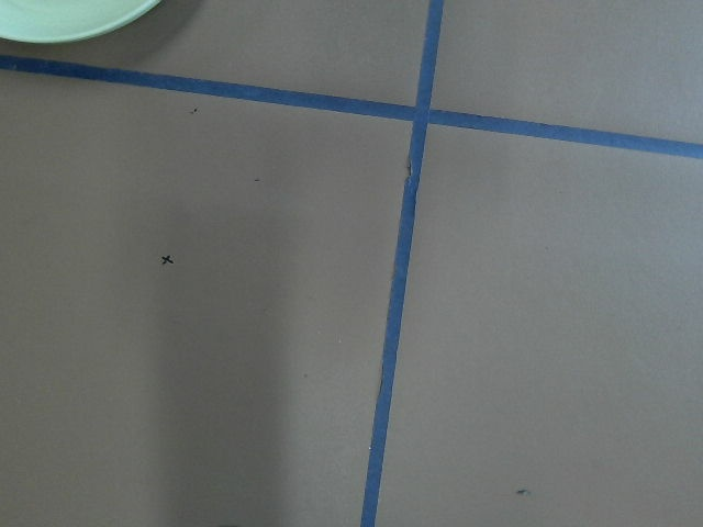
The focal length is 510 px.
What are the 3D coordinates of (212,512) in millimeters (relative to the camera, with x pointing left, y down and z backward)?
(102, 182, -368)

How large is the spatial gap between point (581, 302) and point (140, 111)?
345 millimetres

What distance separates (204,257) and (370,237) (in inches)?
4.71

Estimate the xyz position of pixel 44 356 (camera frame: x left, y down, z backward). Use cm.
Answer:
(22.1, 6.8, -36.3)

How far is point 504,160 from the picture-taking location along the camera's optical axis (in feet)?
1.199

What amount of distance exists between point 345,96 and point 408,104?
4.5cm

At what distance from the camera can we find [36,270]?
14.23 inches

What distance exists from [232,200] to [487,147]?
186mm

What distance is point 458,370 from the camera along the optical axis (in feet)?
1.210

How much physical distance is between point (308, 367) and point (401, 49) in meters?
0.237

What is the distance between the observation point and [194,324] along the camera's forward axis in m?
0.365

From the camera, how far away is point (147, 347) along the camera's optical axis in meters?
0.365

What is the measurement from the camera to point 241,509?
36.9 cm

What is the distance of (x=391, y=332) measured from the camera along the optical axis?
367 millimetres

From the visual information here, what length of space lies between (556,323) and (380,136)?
186 mm

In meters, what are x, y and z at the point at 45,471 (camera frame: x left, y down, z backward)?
(0.222, 0.152, -0.365)

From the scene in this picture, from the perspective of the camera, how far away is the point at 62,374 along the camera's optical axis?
0.364 m

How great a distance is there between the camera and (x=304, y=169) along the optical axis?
36.3 centimetres
